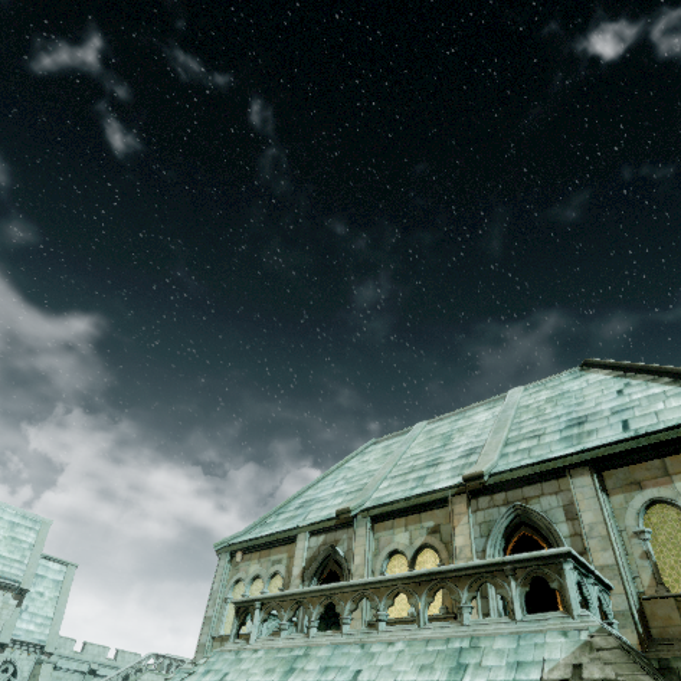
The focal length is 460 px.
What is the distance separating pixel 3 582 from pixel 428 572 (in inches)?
1393

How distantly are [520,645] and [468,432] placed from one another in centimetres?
961

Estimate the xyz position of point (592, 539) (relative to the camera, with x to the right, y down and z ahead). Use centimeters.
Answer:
(539, 432, 962)

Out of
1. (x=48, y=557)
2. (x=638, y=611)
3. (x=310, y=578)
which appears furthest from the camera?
(x=48, y=557)

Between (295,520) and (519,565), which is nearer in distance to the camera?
(519,565)

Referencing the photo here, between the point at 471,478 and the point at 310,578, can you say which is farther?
the point at 310,578

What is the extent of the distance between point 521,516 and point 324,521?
6598 millimetres

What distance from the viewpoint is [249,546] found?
1684 cm

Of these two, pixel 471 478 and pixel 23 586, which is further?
pixel 23 586

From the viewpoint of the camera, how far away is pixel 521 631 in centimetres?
732

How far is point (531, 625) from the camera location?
292 inches

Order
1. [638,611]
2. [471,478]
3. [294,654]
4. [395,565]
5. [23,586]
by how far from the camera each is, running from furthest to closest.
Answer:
1. [23,586]
2. [395,565]
3. [471,478]
4. [294,654]
5. [638,611]

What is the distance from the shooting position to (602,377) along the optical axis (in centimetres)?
1505

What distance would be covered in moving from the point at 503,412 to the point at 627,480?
20.5 feet

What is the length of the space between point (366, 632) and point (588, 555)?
4.96 meters

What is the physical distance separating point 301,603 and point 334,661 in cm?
220

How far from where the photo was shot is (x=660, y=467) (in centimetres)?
979

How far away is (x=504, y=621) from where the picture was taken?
7743 mm

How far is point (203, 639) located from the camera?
15.5m

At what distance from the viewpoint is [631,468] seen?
399 inches

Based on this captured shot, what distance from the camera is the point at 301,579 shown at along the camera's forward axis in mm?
14224

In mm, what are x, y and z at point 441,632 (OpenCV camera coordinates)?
(1878, 5503, 8217)

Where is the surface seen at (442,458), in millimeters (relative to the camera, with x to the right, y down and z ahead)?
(3414, 4063, 15175)
